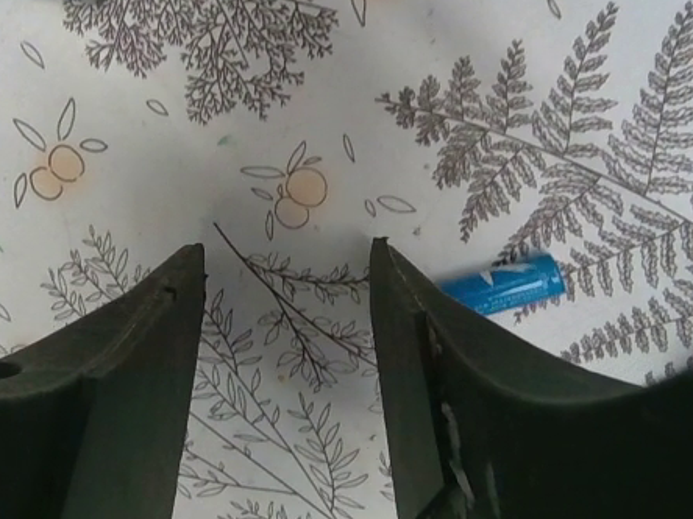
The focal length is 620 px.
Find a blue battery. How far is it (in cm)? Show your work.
Location: (512, 285)
Edges: (497, 267), (507, 309)
Apparent size = √((507 - 497)² + (309 - 267)²) = 43 px
True size ≈ 1.0 cm
Depth = focal length × true size / apparent size = 620 × 1.0 / 43 = 14.4 cm
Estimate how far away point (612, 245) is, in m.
0.14
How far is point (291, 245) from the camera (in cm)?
15.4
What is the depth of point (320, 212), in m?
0.15
